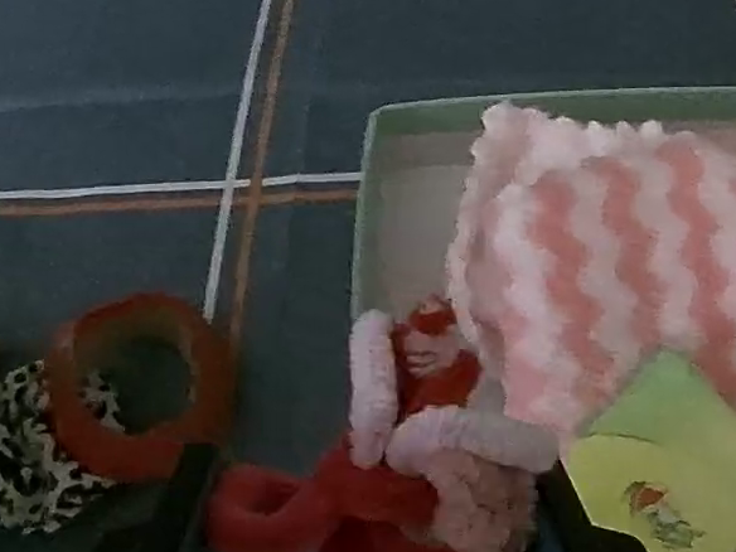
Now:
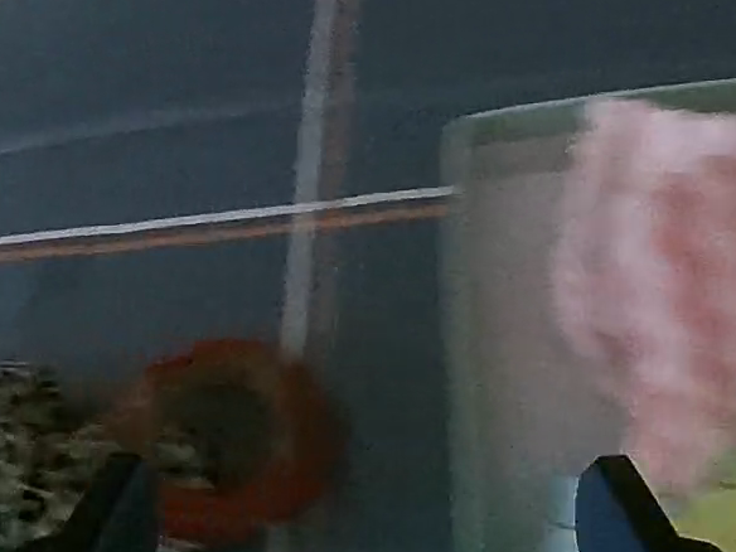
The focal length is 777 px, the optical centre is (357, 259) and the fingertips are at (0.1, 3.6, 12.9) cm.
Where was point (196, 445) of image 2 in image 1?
[114, 390]
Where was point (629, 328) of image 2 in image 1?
[505, 309]
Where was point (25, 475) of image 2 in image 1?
out of view
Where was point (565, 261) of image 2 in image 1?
[456, 245]
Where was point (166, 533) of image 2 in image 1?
[80, 468]
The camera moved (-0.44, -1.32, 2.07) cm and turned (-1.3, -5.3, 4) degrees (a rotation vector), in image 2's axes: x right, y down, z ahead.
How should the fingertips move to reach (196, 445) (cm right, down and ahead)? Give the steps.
In image 1: (114, 390)
Lens distortion: small
Corrected for the turn = (114, 390) rotated by (1.3, 5.3, -4) degrees = (200, 383)
Disparity in y = 383 - 445 = -62 px
Pixels from centre = 383 - 259 = 124 px
Depth = (focal length * move down - pixels from centre * move ahead) / disparity = (777 * (-1.32) - 124 * 2.07) / (-62) = (-1025.64 - 256.68) / (-62) = -1282.32 / (-62) = 20.7 cm
Right of the camera ≈ -4.5 cm
Down from the camera ≈ 5.2 cm
From the fingertips = (right, down, depth) - fingertips = (-4.5, 5.2, 20.7) - (0.1, 3.6, 12.9) = (-4.6, 1.6, 7.8) cm
Would closing now pinch that exact spot? no
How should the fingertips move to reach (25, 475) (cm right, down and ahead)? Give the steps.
In image 1: out of view, so can't triangulate
Estimated depth ≈ 19.0 cm
Right of the camera ≈ -8.9 cm
Down from the camera ≈ 5.8 cm
From the fingertips = (right, down, depth) - fingertips = (-8.9, 5.8, 19.0) - (0.1, 3.6, 12.9) = (-9.0, 2.2, 6.1) cm
Would closing now pinch that exact spot? no
